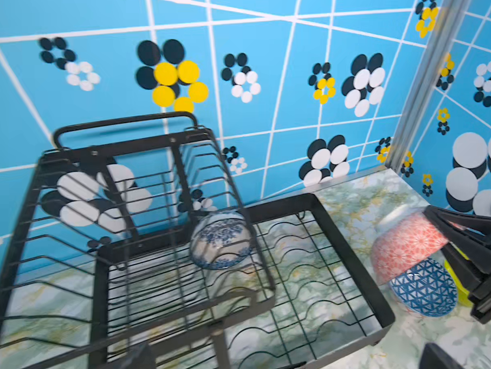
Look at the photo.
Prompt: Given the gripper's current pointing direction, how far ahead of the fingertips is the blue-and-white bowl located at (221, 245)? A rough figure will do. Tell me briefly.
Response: 0.28 meters in the pointing direction.

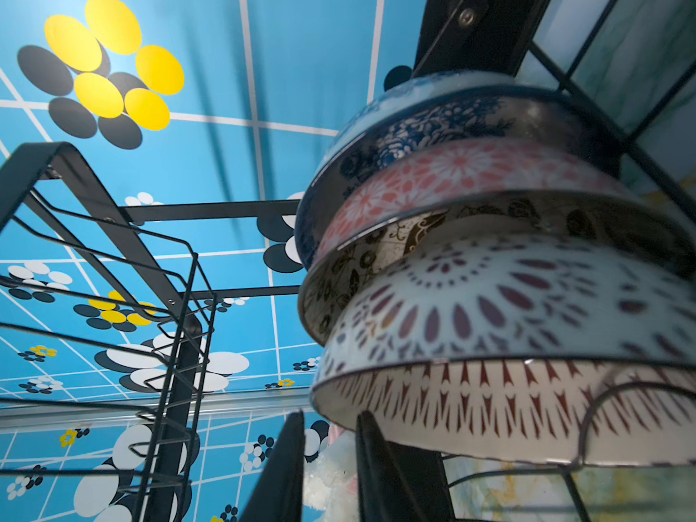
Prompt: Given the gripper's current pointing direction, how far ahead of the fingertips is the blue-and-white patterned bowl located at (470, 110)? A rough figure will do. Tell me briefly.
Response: 0.03 meters in the pointing direction.

